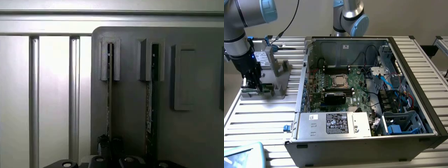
What depth would a depth sensor at the camera report for the grey holder near (204, 132)? Reply in plain English.
Answer:
0.190 m, roughly.
Tell me how far into the scene the ram near (109, 102) sits, measured from the camera. Reply in plain English.
Answer:
Around 0.169 m.
please estimate depth for the point at (110, 121)
Reply in plain English.
Answer:
It's 0.171 m away.
